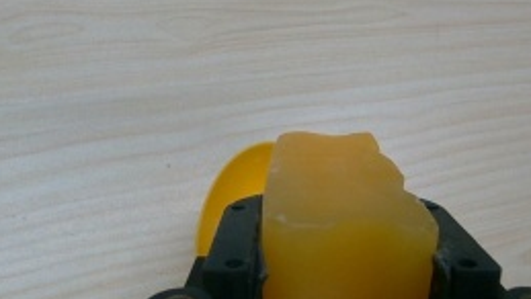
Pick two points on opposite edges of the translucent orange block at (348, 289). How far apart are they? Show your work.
Real size ~ 2.9 cm
Opposite edges: (265, 289), (427, 289)
Apparent size = 427 - 265 = 162 px
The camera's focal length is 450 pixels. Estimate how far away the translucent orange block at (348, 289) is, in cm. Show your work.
Depth = focal length * real size / apparent size = 450 * 2.9 / 162 = 8.1 cm
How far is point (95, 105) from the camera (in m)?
0.222
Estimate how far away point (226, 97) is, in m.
0.239
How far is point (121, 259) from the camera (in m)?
0.211
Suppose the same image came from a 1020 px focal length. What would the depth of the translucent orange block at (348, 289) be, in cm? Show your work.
Depth = focal length * real size / apparent size = 1020 * 2.9 / 162 = 18.3 cm
